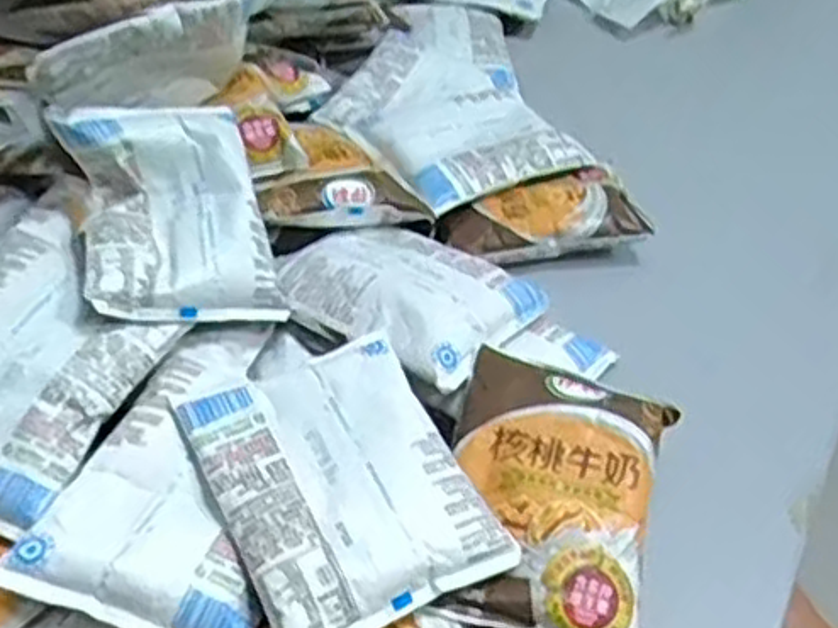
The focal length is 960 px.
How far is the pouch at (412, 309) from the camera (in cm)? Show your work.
Edges: (278, 262), (546, 308)
Physical span: about 13.7 cm
Span in pixels = sqrt((546 - 278)^2 + (308 - 262)^2) = 272 px
Distance from the camera = focal length * physical span / span in pixels = 960 * 13.7 / 272 = 48.4 cm
